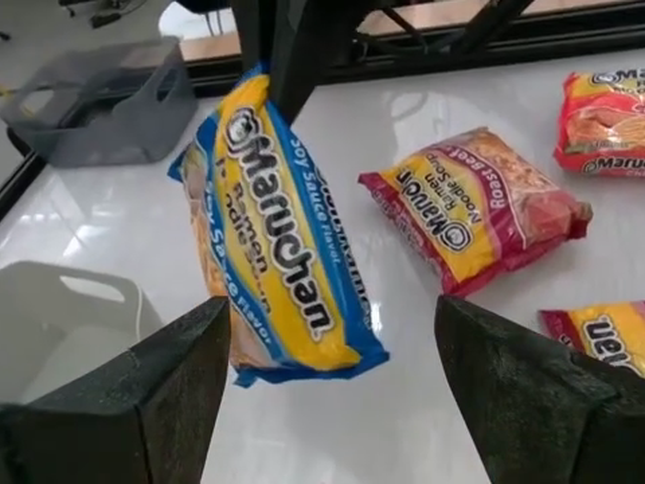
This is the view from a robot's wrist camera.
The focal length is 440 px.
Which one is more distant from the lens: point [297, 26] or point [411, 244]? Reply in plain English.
When point [297, 26] and point [411, 244] are compared by camera distance, the farther is point [411, 244].
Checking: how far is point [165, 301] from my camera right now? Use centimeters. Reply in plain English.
The distance from the camera to point [165, 301] is 35.3 centimeters.
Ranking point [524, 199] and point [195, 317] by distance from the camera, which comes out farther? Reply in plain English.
Comparing point [524, 199] with point [195, 317], the object at greater depth is point [524, 199].
